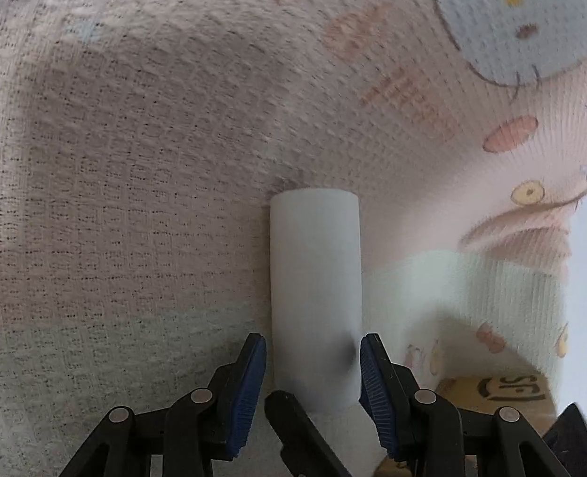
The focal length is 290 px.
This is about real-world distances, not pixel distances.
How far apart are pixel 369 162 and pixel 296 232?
8.2cm

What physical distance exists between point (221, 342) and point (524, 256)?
1.497 feet

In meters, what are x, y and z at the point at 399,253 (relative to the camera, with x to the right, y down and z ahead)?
(0.111, 0.014, 0.289)

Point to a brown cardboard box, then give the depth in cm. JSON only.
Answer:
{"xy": [502, 401], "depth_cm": 26.9}

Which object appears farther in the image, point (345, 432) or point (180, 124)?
point (345, 432)

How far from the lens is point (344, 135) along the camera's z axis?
0.15m

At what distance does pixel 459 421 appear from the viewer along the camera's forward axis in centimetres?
5.6

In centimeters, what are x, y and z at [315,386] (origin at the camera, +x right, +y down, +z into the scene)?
(0.8, 6.4, 11.3)

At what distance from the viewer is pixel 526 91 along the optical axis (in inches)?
5.53

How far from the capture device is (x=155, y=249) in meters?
0.10

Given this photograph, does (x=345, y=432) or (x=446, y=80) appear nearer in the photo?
(x=446, y=80)

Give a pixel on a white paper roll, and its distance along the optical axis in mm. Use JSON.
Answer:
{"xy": [317, 284], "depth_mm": 119}

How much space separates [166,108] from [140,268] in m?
0.06

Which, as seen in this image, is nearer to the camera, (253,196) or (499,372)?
(253,196)

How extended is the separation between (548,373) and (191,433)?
1.714ft

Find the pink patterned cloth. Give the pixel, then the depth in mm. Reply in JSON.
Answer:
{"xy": [112, 189], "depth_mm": 89}

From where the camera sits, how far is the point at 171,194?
0.354ft

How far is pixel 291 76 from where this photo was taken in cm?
10.5

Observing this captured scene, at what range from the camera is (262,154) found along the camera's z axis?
0.431 ft

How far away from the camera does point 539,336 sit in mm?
318
